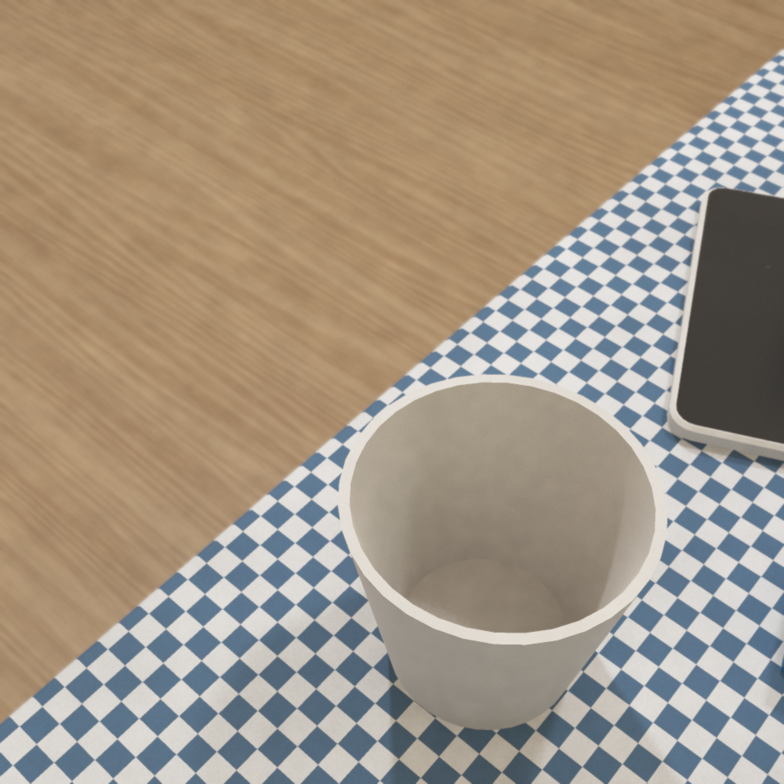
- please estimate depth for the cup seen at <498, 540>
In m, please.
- Roughly 0.345 metres from the viewpoint.
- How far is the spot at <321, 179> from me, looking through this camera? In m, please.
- It's 1.861 metres away.
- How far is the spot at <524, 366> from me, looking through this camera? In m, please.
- 0.414 metres, roughly.
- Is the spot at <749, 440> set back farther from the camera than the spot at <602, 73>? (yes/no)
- no
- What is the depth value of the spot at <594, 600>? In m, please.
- 0.313 metres or so.
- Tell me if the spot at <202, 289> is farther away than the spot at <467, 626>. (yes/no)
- yes
